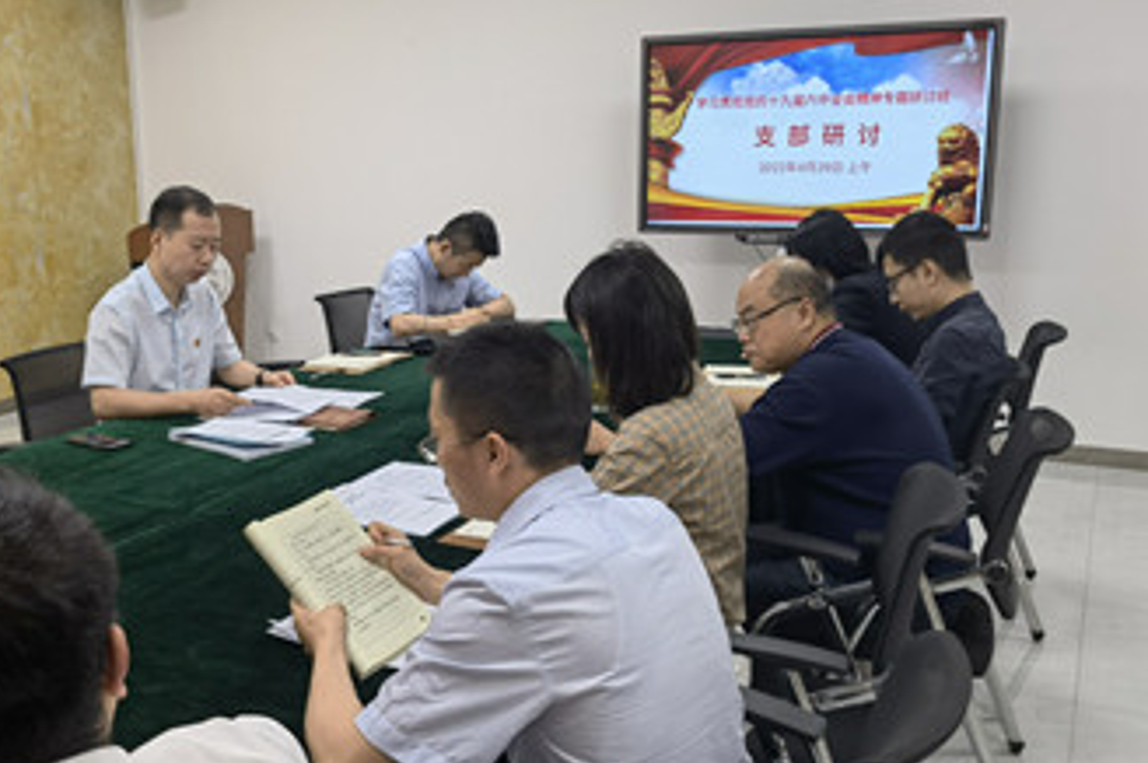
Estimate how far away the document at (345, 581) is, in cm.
196.0
